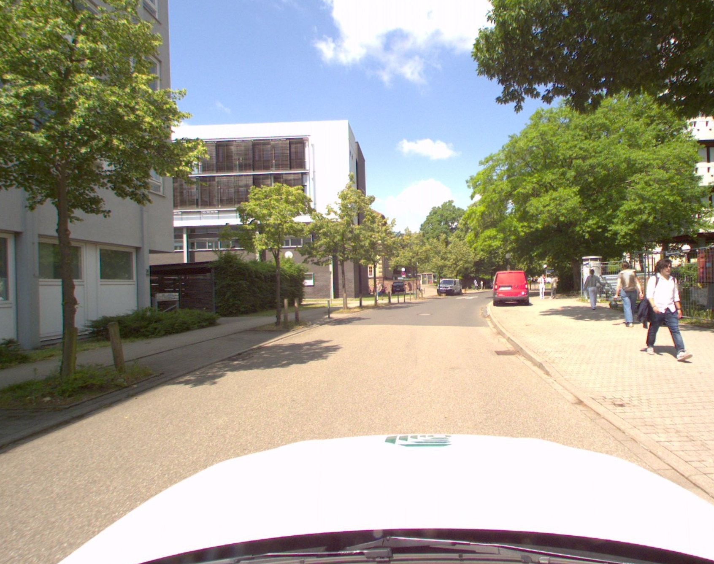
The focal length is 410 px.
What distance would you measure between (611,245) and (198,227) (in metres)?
37.3

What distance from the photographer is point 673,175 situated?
73.0 ft

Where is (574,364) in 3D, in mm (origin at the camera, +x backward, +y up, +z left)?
(-6390, -1364, -3647)

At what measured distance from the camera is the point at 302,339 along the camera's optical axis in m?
12.1

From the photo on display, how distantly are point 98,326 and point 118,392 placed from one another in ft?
23.3

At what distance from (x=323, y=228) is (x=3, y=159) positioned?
1607 centimetres

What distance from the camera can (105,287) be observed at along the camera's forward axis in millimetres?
15219

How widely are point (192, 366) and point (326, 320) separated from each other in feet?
29.0

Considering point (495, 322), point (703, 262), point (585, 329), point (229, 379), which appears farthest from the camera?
point (703, 262)

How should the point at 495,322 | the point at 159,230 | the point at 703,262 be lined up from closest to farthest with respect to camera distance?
the point at 495,322, the point at 159,230, the point at 703,262

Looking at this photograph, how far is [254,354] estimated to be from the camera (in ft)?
32.3

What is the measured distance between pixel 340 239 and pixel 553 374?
56.1 ft

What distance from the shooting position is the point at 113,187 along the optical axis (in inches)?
319

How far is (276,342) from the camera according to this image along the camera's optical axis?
1200 cm

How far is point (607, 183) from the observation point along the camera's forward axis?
88.0 feet

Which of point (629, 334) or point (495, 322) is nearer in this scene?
point (629, 334)

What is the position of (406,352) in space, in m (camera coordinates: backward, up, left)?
(-8.88, -1.52, -1.12)

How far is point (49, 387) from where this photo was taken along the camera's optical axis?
697 centimetres

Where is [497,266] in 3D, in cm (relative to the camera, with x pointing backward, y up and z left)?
(-7575, 292, -2742)

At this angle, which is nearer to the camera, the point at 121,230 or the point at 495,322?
the point at 495,322

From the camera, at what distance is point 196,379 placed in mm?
7601

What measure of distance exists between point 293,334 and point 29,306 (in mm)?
6816

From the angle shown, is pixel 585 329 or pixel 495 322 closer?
pixel 585 329
